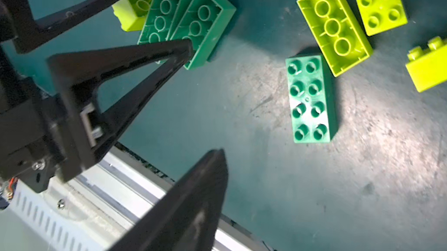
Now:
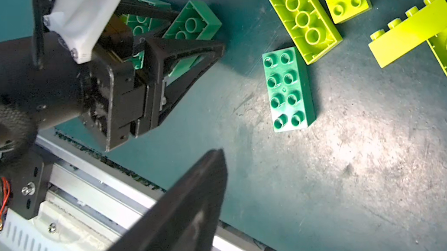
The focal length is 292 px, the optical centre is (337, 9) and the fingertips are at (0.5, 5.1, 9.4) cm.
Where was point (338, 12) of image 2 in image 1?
[373, 24]
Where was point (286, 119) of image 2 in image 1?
[307, 130]
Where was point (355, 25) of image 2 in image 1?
[388, 37]
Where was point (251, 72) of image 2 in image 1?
[270, 74]
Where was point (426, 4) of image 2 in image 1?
out of view
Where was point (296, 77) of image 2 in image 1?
[321, 88]
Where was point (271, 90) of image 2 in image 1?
[294, 98]
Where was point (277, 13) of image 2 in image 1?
[305, 17]
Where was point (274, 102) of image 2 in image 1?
[296, 112]
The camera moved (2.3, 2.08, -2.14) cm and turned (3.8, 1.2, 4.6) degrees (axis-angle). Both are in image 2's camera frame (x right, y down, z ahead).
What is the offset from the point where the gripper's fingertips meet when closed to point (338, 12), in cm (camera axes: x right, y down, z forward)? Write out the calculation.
Same point in image 1: (373, 24)
Lens distortion: small
Corrected for the turn = (373, 24) rotated by (-3.8, -1.2, -4.6) degrees = (369, 41)
Disparity in x = 369 − 338 = 31 px
Pixels from centre = 369 − 337 = 32 px
Depth = (focal length × move right − pixels from centre × move ahead) ÷ disparity = (292 × 2.3 − 32 × (-2.14)) ÷ 31 = (671.6 − (-68.48)) ÷ 31 = 740.08 ÷ 31 = 23.9 cm
Right of the camera = (x − centre x) × depth ÷ focal length = (338 − 337) × 23.9 ÷ 292 = 0.1 cm
Down from the camera = (y − centre y) × depth ÷ focal length = (12 − 9) × 23.9 ÷ 292 = 0.2 cm
Offset = (right, down, depth) − fingertips = (0.1, 0.2, 23.9) − (0.5, 5.1, 9.4) = (-0.4, -4.9, 14.5) cm
Between the fingers? no
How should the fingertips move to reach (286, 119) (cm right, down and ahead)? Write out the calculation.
Same point in image 1: (307, 130)
Lens distortion: small
Corrected for the turn = (307, 130) rotated by (-3.8, -1.2, -4.6) degrees = (311, 156)
Disparity in y = 156 − 119 = 37 px
Pixels from centre = 156 − 9 = 147 px
Depth = (focal length × move down − pixels from centre × move ahead) ÷ disparity = (292 × 2.08 − 147 × (-2.14)) ÷ 37 = (607.36 − (-314.58)) ÷ 37 = 921.94 ÷ 37 = 24.9 cm
Right of the camera ≈ -4.4 cm
Down from the camera ≈ 8.8 cm
Offset = (right, down, depth) − fingertips = (-4.4, 8.8, 24.9) − (0.5, 5.1, 9.4) = (-4.9, 3.7, 15.5) cm
Between the fingers? no
